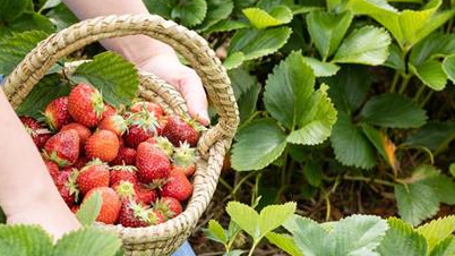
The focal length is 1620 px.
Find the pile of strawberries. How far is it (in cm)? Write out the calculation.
Pixel: (118, 156)
Endpoints: (20, 118), (190, 188)
Size in pixels = √((190 − 20)² + (188 − 118)²) = 184 px
Physical size ≈ 20.2 cm
Distance = focal length × physical size / size in pixels = 1620 × 20.2 / 184 = 177.8 cm
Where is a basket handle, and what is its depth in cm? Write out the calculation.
Pixel: (125, 28)
Endpoints: (39, 44), (229, 80)
Size in pixels = √((229 − 39)² + (80 − 44)²) = 193 px
Physical size ≈ 20.1 cm
Distance = focal length × physical size / size in pixels = 1620 × 20.1 / 193 = 168.7 cm
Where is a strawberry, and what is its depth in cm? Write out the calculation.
Pixel: (86, 104)
Endpoints: (79, 83), (92, 127)
Size in pixels = √((92 − 79)² + (127 − 83)²) = 46 px
Physical size ≈ 5.1 cm
Distance = focal length × physical size / size in pixels = 1620 × 5.1 / 46 = 179.6 cm
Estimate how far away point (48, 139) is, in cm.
179.2
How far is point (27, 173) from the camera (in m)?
1.470
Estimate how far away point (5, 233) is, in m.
1.318
